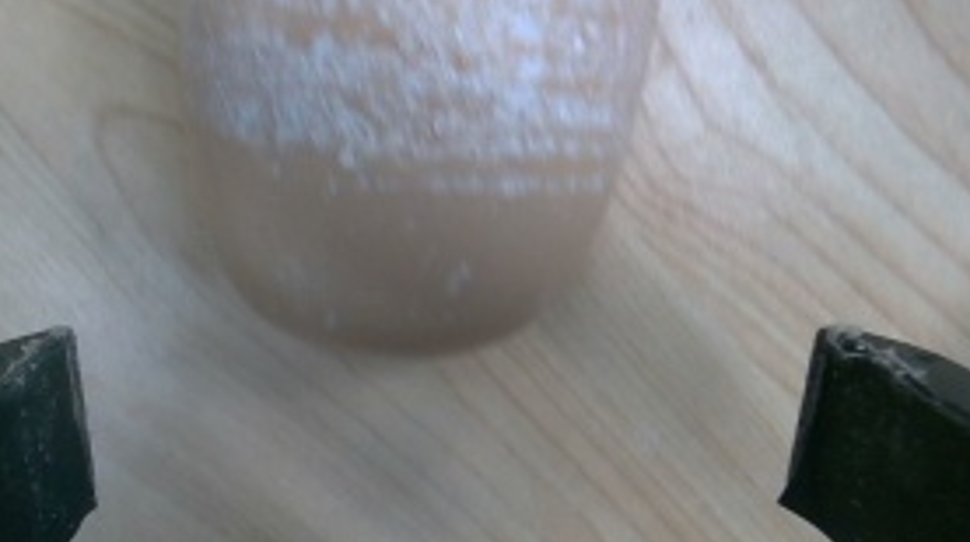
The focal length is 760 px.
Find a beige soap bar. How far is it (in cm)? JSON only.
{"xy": [418, 47], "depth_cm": 8.3}
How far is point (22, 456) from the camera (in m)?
0.076
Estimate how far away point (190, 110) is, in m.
0.091
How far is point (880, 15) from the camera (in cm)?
11.1
